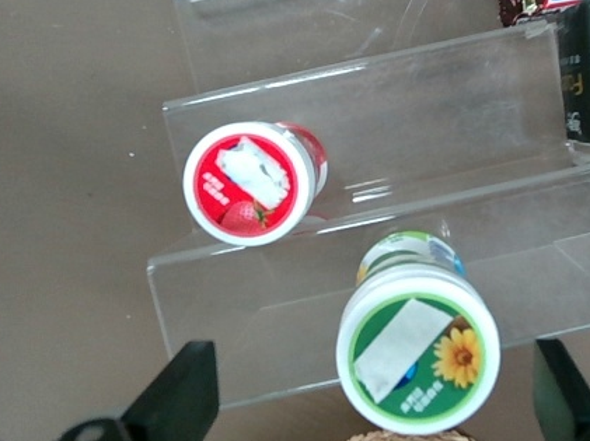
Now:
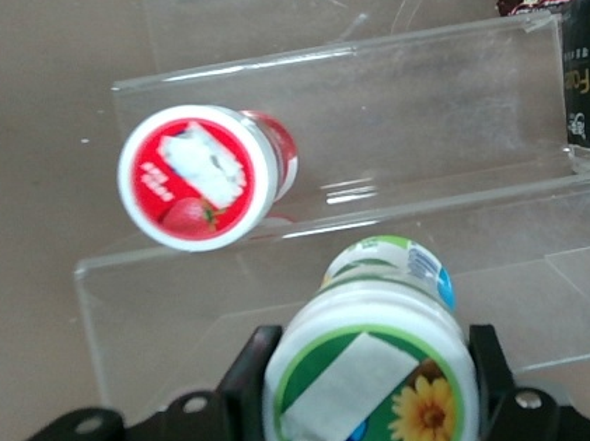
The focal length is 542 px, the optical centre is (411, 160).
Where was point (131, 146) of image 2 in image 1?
[193, 159]
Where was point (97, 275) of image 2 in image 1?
[164, 270]
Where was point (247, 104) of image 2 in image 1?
[280, 116]
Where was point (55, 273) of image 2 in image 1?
[110, 275]
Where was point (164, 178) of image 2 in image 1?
[221, 185]
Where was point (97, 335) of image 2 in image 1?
[167, 322]
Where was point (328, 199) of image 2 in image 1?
[354, 198]
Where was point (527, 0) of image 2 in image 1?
[526, 9]
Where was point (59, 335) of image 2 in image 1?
[116, 331]
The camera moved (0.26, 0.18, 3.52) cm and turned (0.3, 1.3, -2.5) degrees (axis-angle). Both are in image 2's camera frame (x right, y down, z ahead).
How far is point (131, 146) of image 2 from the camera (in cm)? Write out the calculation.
Match in image 1: (193, 159)
Lens distortion: small
Corrected for the turn = (193, 159) rotated by (-0.3, -1.3, 2.5) degrees = (179, 152)
Shift in x = 179 - 131 = 48 px
Pixels from centre = 179 - 411 = -232 px
Depth = (focal length * move right - pixels from centre * move ahead) / shift = (542 * 0.26 - (-232) * 3.52) / 48 = (140.92 - (-816.64)) / 48 = 957.56 / 48 = 19.9 cm
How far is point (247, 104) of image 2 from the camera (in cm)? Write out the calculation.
Match in image 1: (280, 116)
Lens distortion: small
Corrected for the turn = (280, 116) rotated by (-0.3, -1.3, 2.5) degrees = (269, 113)
Shift in x = 269 - 247 = 22 px
Pixels from centre = 269 - 411 = -142 px
Depth = (focal length * move right - pixels from centre * move ahead) / shift = (542 * 0.26 - (-142) * 3.52) / 22 = (140.92 - (-499.84)) / 22 = 640.76 / 22 = 29.1 cm
